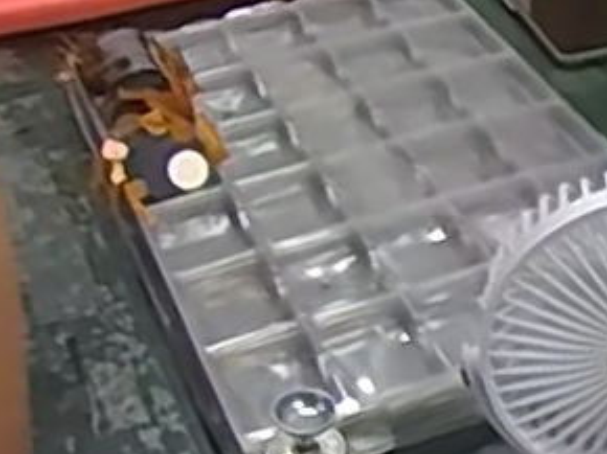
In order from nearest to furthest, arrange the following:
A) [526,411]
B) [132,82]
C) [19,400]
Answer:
[526,411]
[19,400]
[132,82]

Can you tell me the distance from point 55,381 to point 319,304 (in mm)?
156

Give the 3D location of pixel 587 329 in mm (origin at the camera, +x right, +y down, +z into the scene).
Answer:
(118, 43, 552)

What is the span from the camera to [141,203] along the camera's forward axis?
840mm

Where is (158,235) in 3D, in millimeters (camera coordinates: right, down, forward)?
(-91, 5, 844)

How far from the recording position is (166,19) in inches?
40.65

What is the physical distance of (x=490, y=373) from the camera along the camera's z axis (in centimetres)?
58.2

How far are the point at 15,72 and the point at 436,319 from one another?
0.436 m

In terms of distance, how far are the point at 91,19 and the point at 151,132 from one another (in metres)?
0.239

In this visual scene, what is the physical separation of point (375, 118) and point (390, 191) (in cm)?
7.3

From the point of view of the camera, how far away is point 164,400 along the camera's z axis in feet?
2.419

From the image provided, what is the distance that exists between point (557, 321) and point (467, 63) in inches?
17.06

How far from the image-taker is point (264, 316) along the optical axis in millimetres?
780

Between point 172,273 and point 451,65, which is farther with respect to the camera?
point 451,65

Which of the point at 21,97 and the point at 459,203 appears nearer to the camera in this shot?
the point at 459,203

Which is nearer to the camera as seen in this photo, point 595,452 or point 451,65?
point 595,452

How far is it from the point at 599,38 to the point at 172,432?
51.2 centimetres

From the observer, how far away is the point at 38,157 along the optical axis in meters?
0.937

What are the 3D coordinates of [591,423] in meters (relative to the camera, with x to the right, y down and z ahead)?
(0.126, 0.086, 0.581)

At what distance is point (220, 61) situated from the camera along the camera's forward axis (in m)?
0.988

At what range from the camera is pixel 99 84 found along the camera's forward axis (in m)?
0.922

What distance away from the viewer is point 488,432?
70.3 centimetres

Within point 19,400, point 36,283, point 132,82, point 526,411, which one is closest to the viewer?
point 526,411
